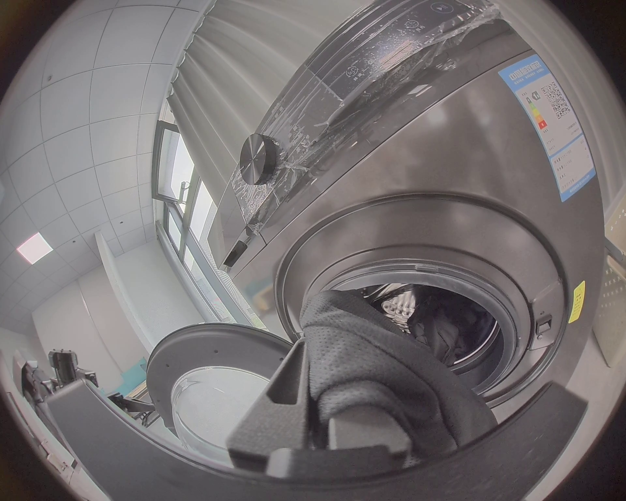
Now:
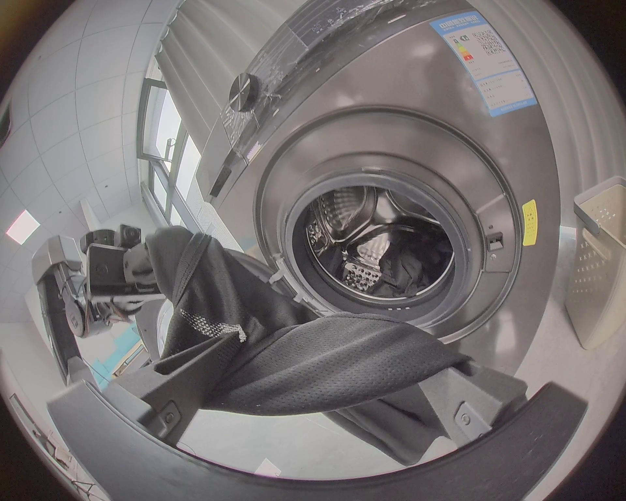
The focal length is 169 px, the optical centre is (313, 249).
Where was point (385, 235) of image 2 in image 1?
[411, 291]
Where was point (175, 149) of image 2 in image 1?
[189, 192]
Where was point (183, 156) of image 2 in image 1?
[197, 199]
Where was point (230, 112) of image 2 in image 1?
[242, 181]
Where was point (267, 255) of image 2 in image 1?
[290, 331]
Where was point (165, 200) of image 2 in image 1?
[179, 240]
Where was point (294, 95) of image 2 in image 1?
[324, 171]
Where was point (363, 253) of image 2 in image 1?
[388, 308]
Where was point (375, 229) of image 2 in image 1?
[401, 287]
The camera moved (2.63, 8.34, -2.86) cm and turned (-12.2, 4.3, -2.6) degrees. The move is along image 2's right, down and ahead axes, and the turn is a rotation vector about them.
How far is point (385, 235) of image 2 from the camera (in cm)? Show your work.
Match in image 1: (411, 291)
Lens distortion: too large to triangulate
Estimated depth ≈ 52.0 cm
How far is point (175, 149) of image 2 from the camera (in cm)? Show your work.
Match in image 1: (189, 192)
Lens distortion: too large to triangulate
Estimated depth ≈ 152.5 cm
